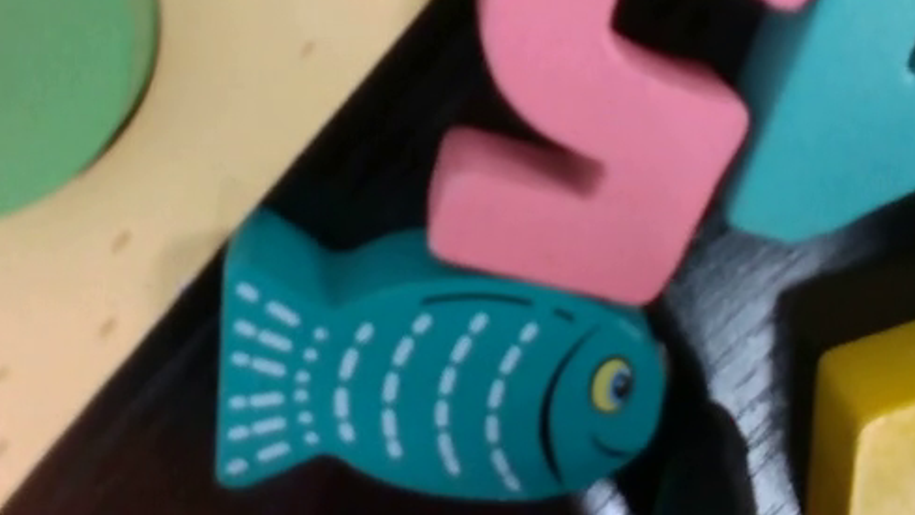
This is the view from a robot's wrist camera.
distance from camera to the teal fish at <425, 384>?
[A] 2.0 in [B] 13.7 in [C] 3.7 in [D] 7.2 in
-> [C]
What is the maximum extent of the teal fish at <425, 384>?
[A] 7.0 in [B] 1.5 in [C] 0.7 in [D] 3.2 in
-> [B]
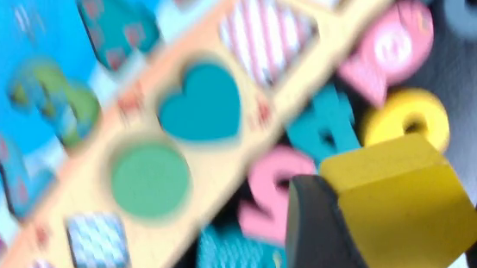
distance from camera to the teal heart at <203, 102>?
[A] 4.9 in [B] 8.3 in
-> [B]
